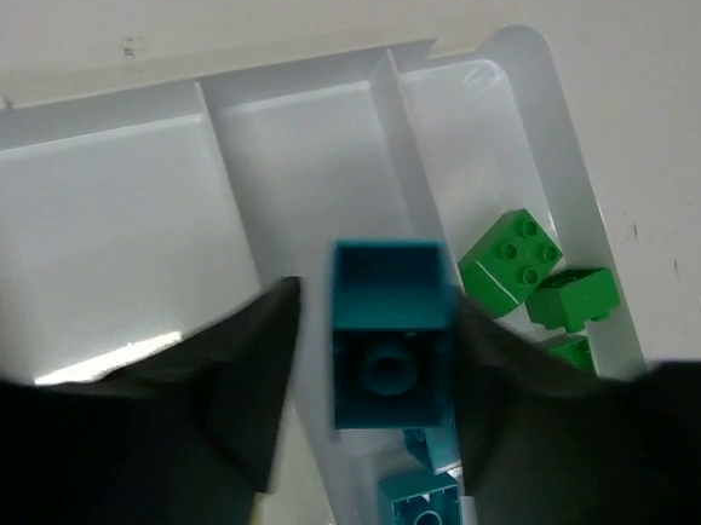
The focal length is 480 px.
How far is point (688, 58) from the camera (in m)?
0.30
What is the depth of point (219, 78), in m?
0.19
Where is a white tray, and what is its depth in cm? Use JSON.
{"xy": [160, 198], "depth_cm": 19.9}
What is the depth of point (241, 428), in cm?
8.8
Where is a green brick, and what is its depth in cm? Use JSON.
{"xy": [515, 255], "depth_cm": 22.6}
